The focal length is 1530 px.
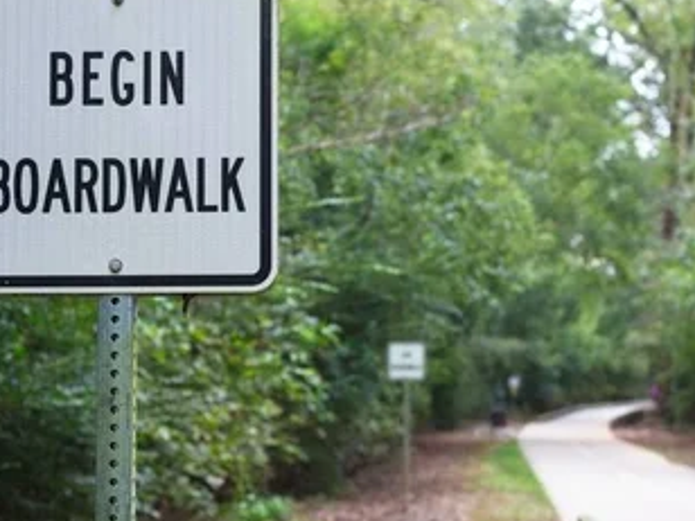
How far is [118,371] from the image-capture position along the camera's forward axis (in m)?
2.73

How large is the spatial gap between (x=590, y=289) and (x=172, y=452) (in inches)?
1856

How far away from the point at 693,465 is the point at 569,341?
31.9m

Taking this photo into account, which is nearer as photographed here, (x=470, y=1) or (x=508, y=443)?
(x=470, y=1)

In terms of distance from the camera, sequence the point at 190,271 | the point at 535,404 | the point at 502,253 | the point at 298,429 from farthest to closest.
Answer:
the point at 535,404, the point at 502,253, the point at 298,429, the point at 190,271

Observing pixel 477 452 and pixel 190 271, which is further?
pixel 477 452

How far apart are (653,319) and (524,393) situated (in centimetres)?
2368

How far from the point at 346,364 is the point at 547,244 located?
19.0 metres

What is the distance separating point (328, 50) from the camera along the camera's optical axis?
25356 millimetres

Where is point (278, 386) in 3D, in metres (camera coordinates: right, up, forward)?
(-0.66, -1.21, 14.75)

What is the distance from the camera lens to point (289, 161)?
16.3 m

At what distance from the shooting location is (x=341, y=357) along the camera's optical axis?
91.7ft

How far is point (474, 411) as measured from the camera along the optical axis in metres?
61.6

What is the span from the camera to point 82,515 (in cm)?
1196

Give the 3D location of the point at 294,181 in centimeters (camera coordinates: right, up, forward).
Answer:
(-58, 86, 1677)

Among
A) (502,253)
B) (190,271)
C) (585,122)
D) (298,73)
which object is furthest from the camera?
(585,122)

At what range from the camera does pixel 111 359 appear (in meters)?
2.74

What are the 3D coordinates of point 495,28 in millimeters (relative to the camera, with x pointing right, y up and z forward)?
(3563, 5601, 36837)

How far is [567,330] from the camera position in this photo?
6437cm

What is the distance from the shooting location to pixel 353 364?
27.9 metres

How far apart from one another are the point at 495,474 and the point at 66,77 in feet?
88.9

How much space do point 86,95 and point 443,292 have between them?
2688 cm

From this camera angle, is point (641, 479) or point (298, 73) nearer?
point (298, 73)
